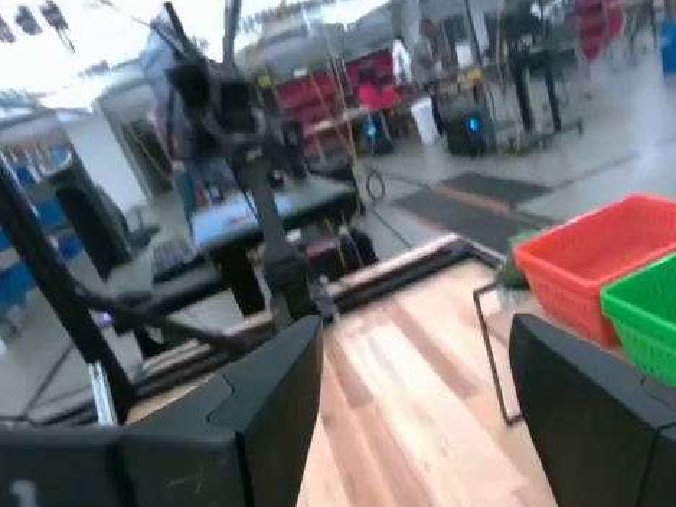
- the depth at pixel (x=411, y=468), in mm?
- 527 millimeters
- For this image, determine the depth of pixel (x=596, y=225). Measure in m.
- 0.456 meters
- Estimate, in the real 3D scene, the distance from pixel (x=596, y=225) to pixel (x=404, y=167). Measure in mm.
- 4698 millimeters
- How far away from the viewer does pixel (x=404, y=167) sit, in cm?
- 504.3 centimeters
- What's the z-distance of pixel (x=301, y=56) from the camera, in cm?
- 452.3 centimeters
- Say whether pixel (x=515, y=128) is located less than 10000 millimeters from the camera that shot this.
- Yes
